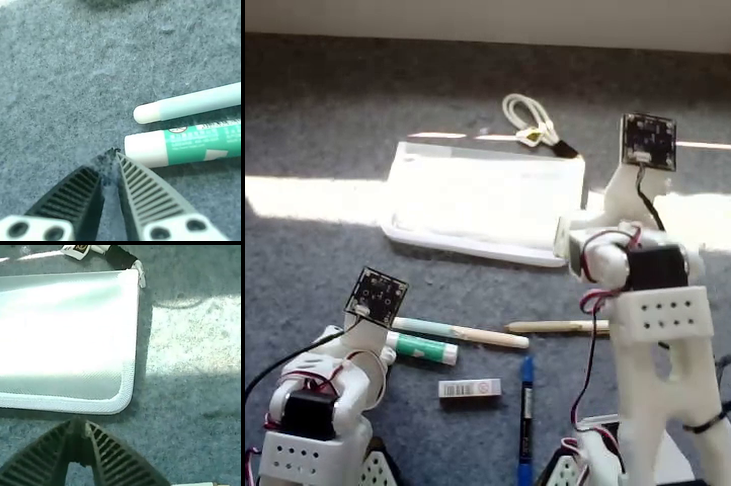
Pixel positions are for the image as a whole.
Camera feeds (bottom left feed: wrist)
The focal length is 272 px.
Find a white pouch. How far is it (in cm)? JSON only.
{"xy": [26, 332], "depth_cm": 27.4}
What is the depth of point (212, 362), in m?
0.240
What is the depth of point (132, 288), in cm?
26.1
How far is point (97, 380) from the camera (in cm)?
25.3
